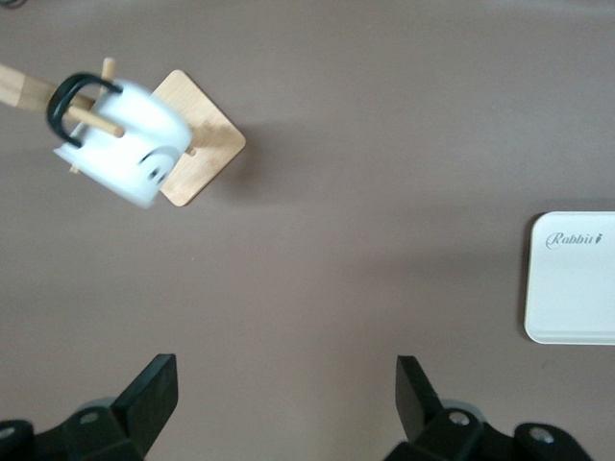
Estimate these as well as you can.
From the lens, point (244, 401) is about 66.5 centimetres away.
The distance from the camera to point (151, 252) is 63.8 centimetres.
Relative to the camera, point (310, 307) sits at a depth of 63.7 centimetres.
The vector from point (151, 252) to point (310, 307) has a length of 29.0 centimetres.
